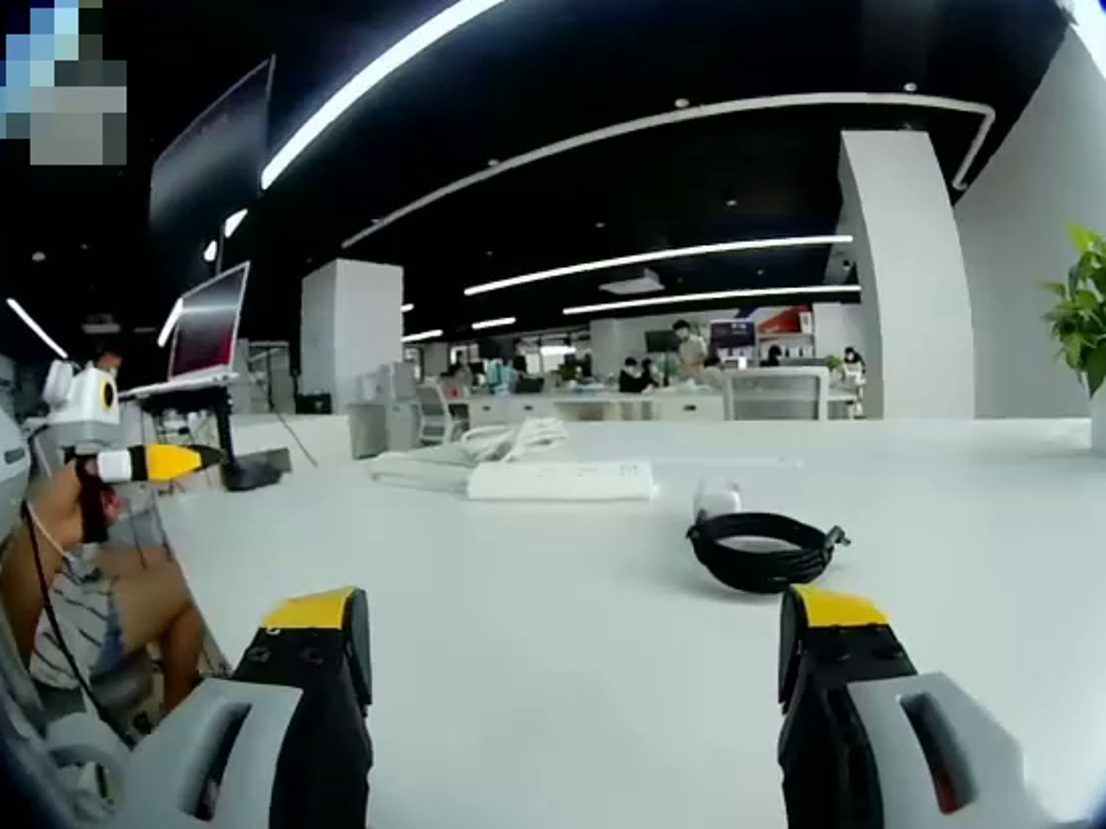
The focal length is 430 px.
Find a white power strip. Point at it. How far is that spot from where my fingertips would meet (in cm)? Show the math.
Where the fingertips would meet: at (608, 585), depth ≈ 12.8 cm
White power strip: at (493, 481), depth ≈ 47.2 cm
Forward = object depth - fingertip depth = 47.2 - 12.8 = 34.4 cm
Right of the fingertips ≈ -10.1 cm
Down from the fingertips ≈ 2.4 cm
Distance = sqrt(forward^2 + right^2 + down^2) = sqrt(34.4^2 + (-10.1)^2 + 2.4^2) = 35.9 cm
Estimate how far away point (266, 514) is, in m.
0.397
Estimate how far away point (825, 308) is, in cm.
447.6
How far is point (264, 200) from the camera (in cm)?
288.3
